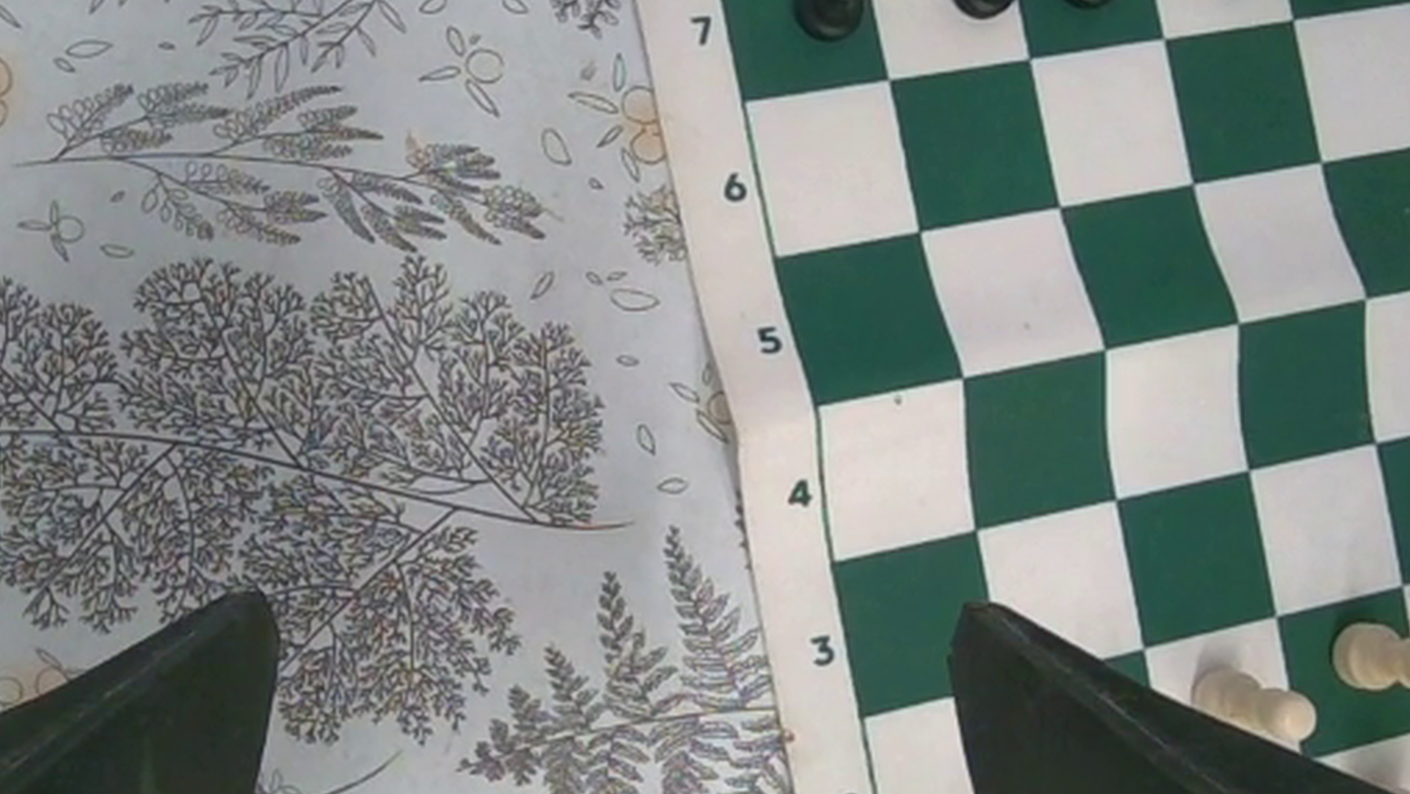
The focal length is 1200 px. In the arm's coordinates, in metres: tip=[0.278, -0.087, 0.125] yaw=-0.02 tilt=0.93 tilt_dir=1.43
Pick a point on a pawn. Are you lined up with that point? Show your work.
Pawn: at (1386, 659)
Spot straight below the gripper: (535, 587)
Error right in the picture ≈ 0.203 m
Error up in the picture ≈ -0.018 m
Picture right, in the arm's axes = (cos(yaw), sin(yaw)) = (cos(-0.02), sin(-0.02)) = (1.000, -0.020)
Picture up, in the arm's axes = (-sin(yaw), cos(yaw)) = (0.020, 1.000)
Move = error right * picture right + error up * picture up = 0.203 * (1.000, -0.020) + (-0.018) * (0.020, 1.000) = (0.203, -0.022) m
New position = tip + move = (0.278, -0.087) + (0.203, -0.022) = (0.481, -0.109) m
Distance to move = sqrt(0.203^2 + (-0.022)^2) = 0.204 m
Lined up (within 0.02 m)? 0.204 >= 0.02, so no
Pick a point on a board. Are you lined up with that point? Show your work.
Board: at (1255, 326)
Spot straight below the gripper: (535, 587)
Error right in the picture ≈ 0.178 m
Error up in the picture ≈ 0.065 m
Picture right, in the arm's axes = (cos(yaw), sin(yaw)) = (cos(-0.02), sin(-0.02)) = (1.000, -0.020)
Picture up, in the arm's axes = (-sin(yaw), cos(yaw)) = (0.020, 1.000)
Move = error right * picture right + error up * picture up = 0.178 * (1.000, -0.020) + 0.065 * (0.020, 1.000) = (0.179, 0.061) m
New position = tip + move = (0.278, -0.087) + (0.179, 0.061) = (0.457, -0.026) m
Distance to move = sqrt(0.179^2 + 0.061^2) = 0.189 m
Lined up (within 0.02 m)? 0.189 >= 0.02, so no
